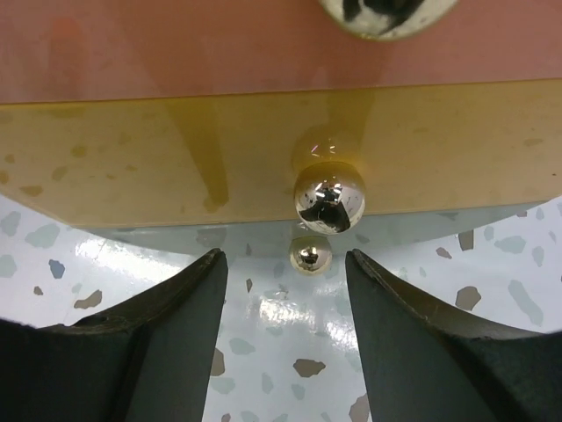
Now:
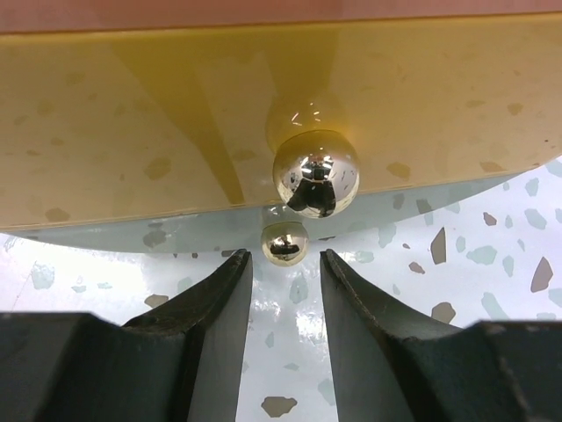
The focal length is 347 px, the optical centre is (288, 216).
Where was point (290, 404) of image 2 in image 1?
[319, 367]
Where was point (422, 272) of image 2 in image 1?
[449, 257]
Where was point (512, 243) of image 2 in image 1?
[543, 235]
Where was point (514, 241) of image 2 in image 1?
[545, 233]
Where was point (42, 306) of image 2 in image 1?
[113, 268]
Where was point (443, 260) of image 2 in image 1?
[471, 247]
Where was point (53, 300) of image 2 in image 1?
[122, 263]
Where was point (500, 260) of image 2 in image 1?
[530, 250]
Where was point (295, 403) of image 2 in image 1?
[324, 366]
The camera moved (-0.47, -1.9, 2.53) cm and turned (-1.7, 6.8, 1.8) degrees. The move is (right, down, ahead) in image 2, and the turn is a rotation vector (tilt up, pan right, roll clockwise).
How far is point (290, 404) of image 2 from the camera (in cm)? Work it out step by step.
In image 1: (319, 367)
Lens distortion: small
With the camera's turn undone = (319, 367) rotated by (1.7, -6.8, -1.8) degrees = (282, 354)
Disparity in y = 354 - 404 = -50 px
Pixels from centre = 354 - 216 = 138 px
Depth = (focal length × move down - pixels from centre × move ahead) / disparity = (347 × (-1.9) - 138 × 2.53) / (-50) = (-659.3 - 349.14) / (-50) = -1008.44 / (-50) = 20.2 cm
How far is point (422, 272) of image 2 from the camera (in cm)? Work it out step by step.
In image 1: (449, 257)
Lens distortion: small
With the camera's turn undone = (449, 257) rotated by (1.7, -6.8, -1.8) degrees = (402, 241)
Disparity in y = 241 - 272 = -31 px
Pixels from centre = 241 - 216 = 25 px
Depth = (focal length × move down - pixels from centre × move ahead) / disparity = (347 × (-1.9) - 25 × 2.53) / (-31) = (-659.3 - 63.25) / (-31) = -722.55 / (-31) = 23.3 cm
